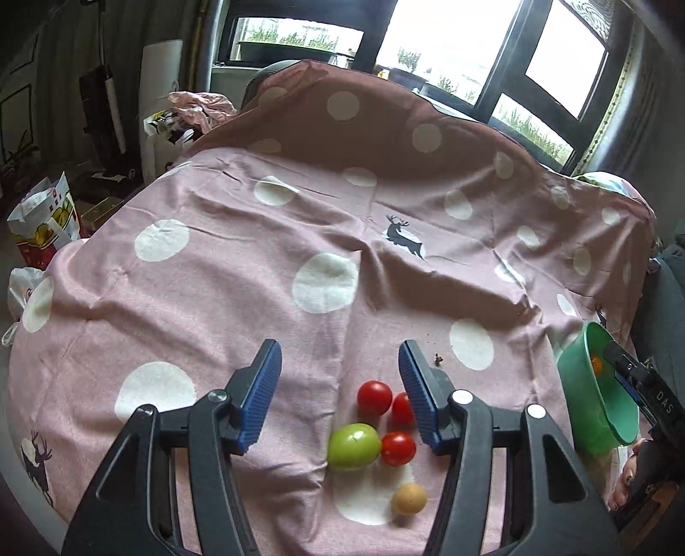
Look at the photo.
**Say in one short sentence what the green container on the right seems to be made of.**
It seems to be made of plastic.

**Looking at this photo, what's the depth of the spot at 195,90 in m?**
0.699 m

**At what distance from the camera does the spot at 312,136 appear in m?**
0.475 m

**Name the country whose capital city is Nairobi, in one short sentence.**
Nairobi is the capital of Kenya.

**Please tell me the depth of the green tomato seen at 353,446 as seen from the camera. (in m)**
0.143 m

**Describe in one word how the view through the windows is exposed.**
Overexposed

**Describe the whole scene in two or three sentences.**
A dark gripper with blue-lined fingers reaches over a surface draped in a pink cloth with white spots and dark deer figures. A few small round items in red, green and tan sit between the fingers, and a green container is held at the right. Windows with plants outside are at the back, with bags and other household clutter on the left.

